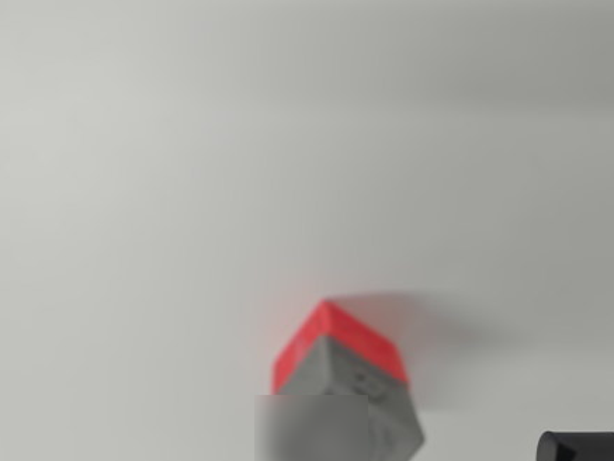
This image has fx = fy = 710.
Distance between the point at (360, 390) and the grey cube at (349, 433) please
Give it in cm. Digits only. 2.1
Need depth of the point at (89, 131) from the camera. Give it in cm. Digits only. 39.5
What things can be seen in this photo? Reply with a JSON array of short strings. ["red and grey block-like object", "plain pale grey surface", "black object at the edge"]
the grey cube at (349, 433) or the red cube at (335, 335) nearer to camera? grey cube
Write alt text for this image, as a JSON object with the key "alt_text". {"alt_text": "A blurry red and grey block-like object on a plain pale grey surface, with part of a black object in the bottom right corner."}
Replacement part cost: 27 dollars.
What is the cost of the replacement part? 27 dollars
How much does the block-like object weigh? Can't tell from the photo.
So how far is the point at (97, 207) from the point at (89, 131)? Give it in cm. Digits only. 4.3
